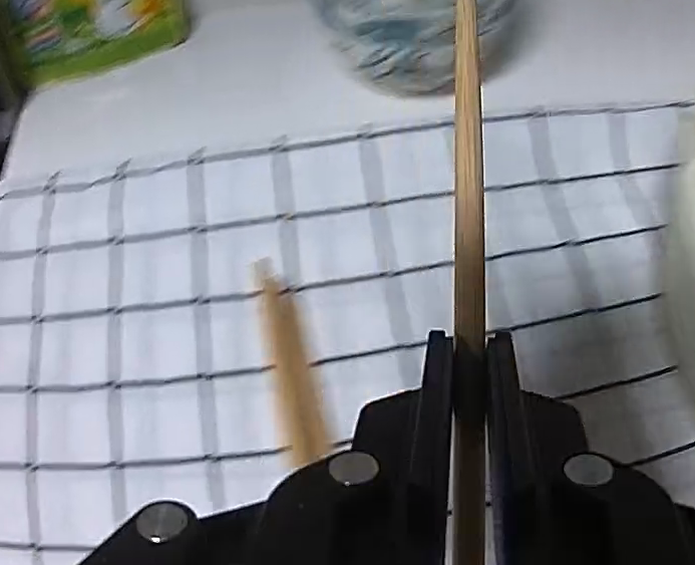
Between the point at (245, 261) and the point at (186, 466), the one that comes first in depth is the point at (186, 466).
The direct distance between the point at (154, 447) and the point at (90, 257) works out to eleven centimetres.
Relative to the camera, the point at (90, 257) sits at a depth of thirty-one centimetres.
Measured from the camera, the point at (287, 233) is thirty-one centimetres away.
The distance from the camera to the point at (154, 447) is twenty-six centimetres.
Along the camera's viewing axis, the point at (308, 150) is thirty-two centimetres out.
The distance between the lens and the point at (228, 531) is eight centimetres.
